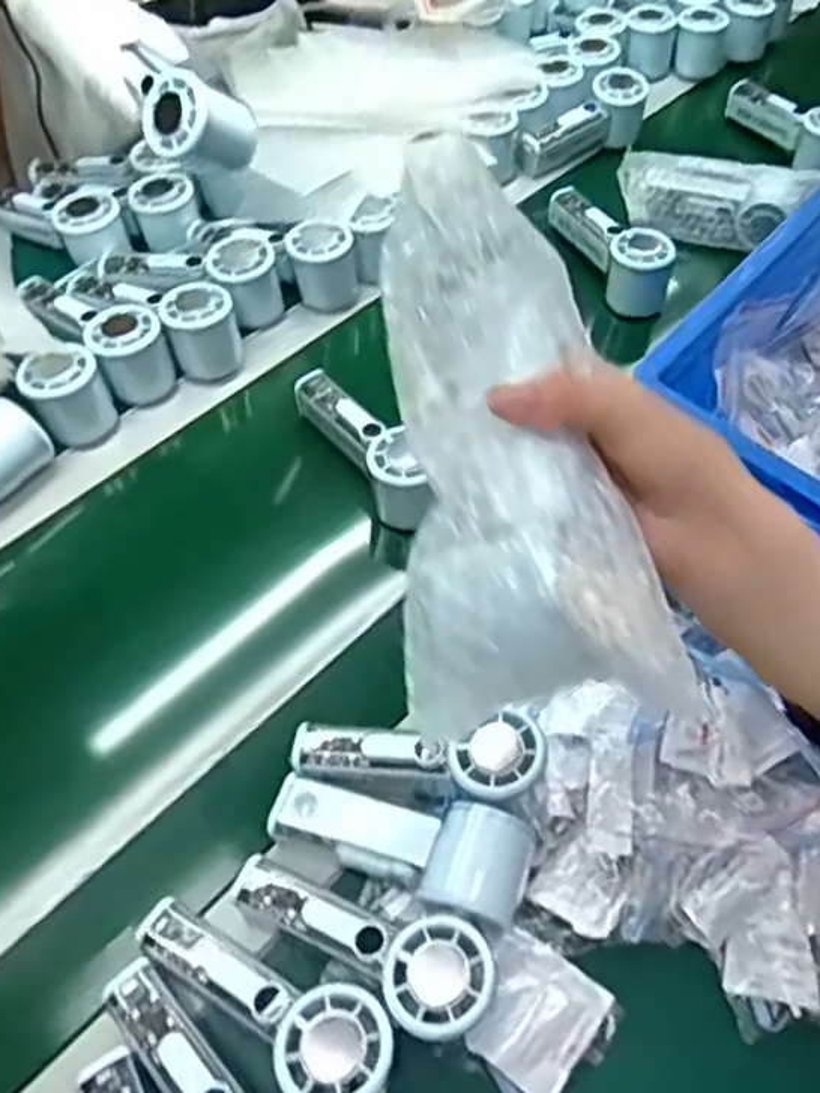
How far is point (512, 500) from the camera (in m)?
0.284
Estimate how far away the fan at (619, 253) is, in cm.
84.7
